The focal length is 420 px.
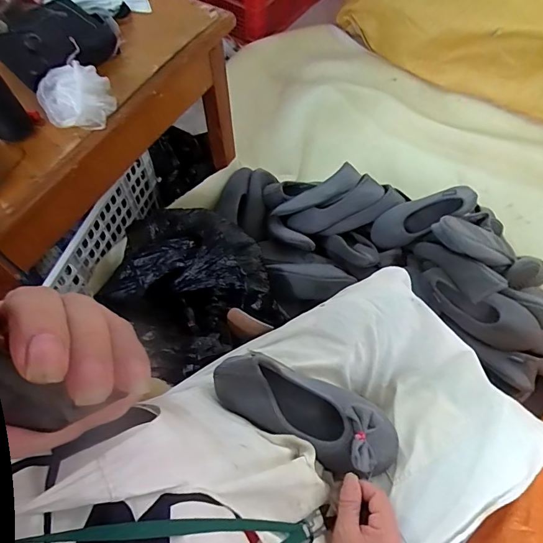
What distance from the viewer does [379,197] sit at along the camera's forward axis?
99.0 centimetres

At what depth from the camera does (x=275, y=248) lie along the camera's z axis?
3.355 ft

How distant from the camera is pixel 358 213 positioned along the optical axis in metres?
1.003

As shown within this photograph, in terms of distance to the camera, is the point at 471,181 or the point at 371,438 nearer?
the point at 371,438

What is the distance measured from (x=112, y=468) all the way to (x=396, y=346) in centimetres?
44.4

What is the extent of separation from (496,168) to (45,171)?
132.1cm

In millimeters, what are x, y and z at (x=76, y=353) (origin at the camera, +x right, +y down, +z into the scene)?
(-70, 30, 150)

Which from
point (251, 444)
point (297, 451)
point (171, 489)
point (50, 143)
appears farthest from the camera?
point (50, 143)

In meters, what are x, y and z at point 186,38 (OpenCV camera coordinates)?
(-0.150, -0.412, 0.738)

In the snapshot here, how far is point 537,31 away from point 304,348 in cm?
138.1

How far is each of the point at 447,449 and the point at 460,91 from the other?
4.429 feet

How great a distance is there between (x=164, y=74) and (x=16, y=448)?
656 mm

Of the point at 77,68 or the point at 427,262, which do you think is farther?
the point at 427,262

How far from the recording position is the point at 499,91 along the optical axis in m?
1.407

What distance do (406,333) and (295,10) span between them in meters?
1.543

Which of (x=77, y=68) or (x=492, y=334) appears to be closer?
(x=77, y=68)

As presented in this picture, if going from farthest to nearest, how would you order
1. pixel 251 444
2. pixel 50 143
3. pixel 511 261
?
pixel 511 261
pixel 50 143
pixel 251 444

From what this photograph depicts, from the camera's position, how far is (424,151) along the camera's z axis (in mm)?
1323

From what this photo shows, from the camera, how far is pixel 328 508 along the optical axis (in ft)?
1.561

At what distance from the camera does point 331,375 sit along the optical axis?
564 mm

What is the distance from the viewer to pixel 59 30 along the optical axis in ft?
2.405

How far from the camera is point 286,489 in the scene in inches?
16.09

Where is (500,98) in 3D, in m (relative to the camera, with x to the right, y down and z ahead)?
(0.780, -0.590, 1.423)
